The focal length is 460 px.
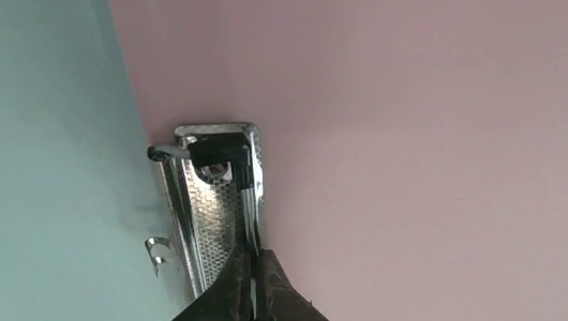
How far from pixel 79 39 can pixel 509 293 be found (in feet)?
0.528

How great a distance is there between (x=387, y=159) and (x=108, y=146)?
81 millimetres

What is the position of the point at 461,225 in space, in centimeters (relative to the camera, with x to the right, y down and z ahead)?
(5.5, 2.0, 14.5)

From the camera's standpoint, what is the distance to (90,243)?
0.165 metres

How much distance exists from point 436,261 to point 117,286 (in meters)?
0.123

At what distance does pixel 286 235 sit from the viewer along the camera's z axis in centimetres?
15.4

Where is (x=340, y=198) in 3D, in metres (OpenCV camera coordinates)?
(0.017, 0.012, 0.142)

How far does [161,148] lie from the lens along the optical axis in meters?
0.131

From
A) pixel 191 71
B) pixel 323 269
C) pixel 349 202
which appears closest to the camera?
pixel 191 71

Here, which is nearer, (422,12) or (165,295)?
(422,12)

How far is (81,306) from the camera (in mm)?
192

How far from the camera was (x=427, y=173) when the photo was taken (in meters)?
0.134

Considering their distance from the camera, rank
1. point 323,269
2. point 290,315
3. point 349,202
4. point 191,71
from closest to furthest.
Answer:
point 290,315 → point 191,71 → point 349,202 → point 323,269

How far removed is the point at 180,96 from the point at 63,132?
0.039 meters

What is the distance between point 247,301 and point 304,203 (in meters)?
0.053

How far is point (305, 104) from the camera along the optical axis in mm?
122

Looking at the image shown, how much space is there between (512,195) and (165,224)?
0.109m

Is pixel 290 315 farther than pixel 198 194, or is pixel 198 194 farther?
pixel 198 194

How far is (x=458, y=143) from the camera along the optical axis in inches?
4.98

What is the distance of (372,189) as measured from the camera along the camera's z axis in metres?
0.139

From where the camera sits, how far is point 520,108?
0.389 ft

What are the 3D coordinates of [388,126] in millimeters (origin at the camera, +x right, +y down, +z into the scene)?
(27, -9, 124)

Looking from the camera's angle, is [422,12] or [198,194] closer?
[422,12]
